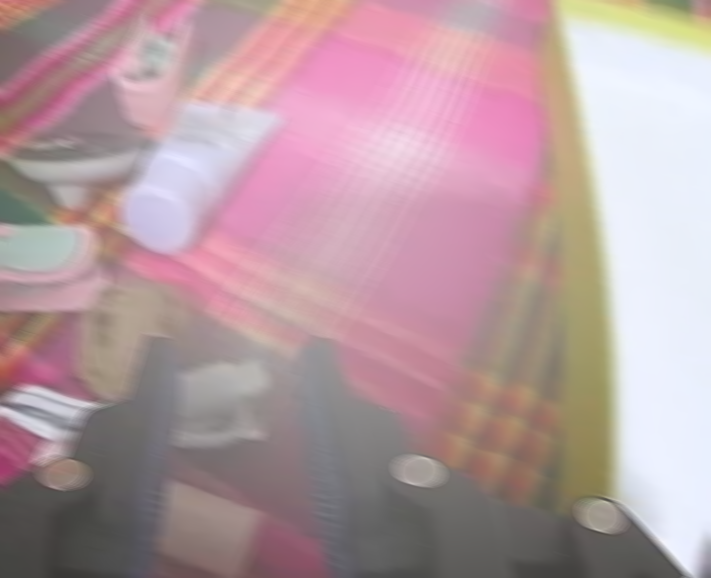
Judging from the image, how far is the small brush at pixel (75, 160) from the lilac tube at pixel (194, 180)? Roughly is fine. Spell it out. Four centimetres
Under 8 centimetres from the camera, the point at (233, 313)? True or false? False
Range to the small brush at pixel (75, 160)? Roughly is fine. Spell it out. Sixteen centimetres
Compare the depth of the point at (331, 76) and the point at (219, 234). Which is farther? The point at (331, 76)
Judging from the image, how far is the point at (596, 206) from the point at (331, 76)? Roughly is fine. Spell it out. Twelve centimetres
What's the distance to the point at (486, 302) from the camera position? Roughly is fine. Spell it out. Seventeen centimetres
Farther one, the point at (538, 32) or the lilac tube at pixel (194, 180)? The point at (538, 32)
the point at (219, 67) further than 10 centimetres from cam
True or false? True
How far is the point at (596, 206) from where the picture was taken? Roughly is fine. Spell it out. Fifteen centimetres
